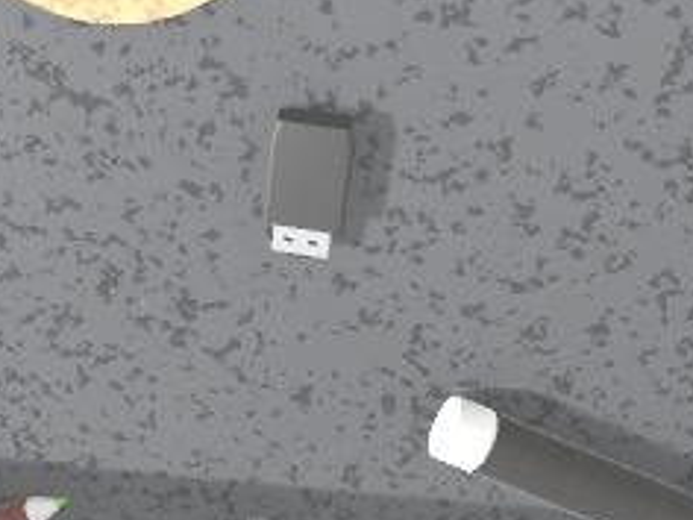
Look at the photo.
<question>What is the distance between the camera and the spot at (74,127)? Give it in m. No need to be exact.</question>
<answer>The camera is 0.30 m from the spot at (74,127).</answer>
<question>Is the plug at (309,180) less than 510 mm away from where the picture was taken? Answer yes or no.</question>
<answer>Yes</answer>
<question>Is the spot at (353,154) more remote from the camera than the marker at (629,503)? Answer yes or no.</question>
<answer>No</answer>
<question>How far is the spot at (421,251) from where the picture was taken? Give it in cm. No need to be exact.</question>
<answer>Around 31 cm.</answer>
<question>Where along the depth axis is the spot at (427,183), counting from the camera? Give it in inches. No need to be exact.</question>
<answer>The camera is 12 in from the spot at (427,183).</answer>
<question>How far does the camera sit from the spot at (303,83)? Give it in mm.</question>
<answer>Close to 286 mm.</answer>
